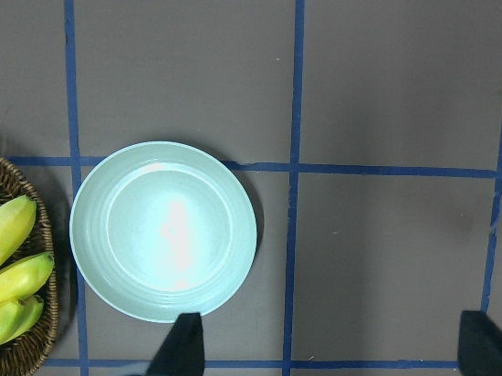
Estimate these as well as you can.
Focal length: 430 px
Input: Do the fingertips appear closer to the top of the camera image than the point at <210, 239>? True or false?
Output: false
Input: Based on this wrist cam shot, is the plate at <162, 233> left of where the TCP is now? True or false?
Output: true
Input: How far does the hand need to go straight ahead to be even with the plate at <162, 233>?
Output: about 30.6 cm
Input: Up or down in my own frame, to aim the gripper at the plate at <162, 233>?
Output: down
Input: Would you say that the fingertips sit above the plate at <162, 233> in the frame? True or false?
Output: false
